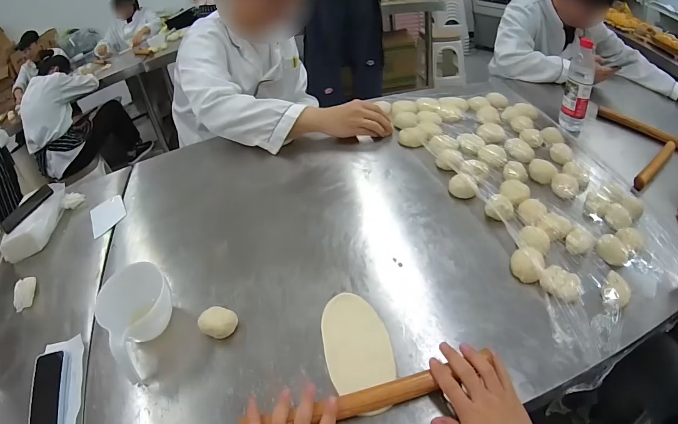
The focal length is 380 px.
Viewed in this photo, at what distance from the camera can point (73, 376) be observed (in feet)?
1.395

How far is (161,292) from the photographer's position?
1.510 feet

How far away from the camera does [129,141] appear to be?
2.020 m

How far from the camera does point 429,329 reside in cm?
45.0

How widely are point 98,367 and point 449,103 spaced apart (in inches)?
35.22

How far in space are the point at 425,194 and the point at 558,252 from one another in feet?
0.820

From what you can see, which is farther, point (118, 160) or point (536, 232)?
point (118, 160)

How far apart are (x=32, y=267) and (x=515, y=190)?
98.4 centimetres

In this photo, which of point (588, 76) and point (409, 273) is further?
point (588, 76)

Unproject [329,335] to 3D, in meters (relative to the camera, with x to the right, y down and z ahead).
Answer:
(-0.012, 0.154, 0.464)

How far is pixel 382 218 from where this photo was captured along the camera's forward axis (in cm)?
61.2

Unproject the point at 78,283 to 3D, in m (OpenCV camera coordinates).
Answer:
(-0.490, 0.124, 0.587)

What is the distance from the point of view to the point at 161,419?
39.2 centimetres

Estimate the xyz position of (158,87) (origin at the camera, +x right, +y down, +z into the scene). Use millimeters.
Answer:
(-1330, -954, 2521)

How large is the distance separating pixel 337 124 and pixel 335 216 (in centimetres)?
23.2

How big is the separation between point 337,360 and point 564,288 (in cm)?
32.0

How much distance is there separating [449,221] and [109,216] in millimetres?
680

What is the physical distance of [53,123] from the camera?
1403 mm

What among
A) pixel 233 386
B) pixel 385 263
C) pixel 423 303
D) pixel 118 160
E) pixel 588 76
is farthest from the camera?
pixel 118 160

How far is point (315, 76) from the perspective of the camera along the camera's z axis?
6.179 feet

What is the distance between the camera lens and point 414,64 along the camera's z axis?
2.258 metres

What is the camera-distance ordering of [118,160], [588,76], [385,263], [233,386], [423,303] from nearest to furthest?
[233,386] → [423,303] → [385,263] → [588,76] → [118,160]
